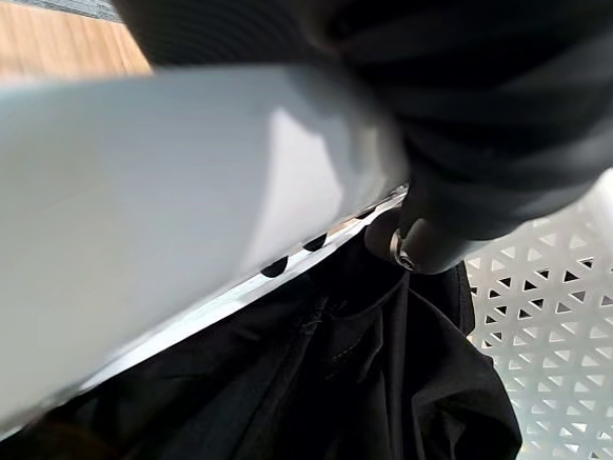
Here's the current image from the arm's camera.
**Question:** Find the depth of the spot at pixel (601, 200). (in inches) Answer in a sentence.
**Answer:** The distance between the camera and the spot at pixel (601, 200) comes out to 5.8 in.

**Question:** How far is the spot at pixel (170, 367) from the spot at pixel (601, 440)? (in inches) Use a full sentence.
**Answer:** The distance separating the spot at pixel (170, 367) and the spot at pixel (601, 440) is roughly 9.2 in.

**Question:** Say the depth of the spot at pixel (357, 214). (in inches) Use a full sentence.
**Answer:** Measured from the camera, the spot at pixel (357, 214) is 2.9 in away.

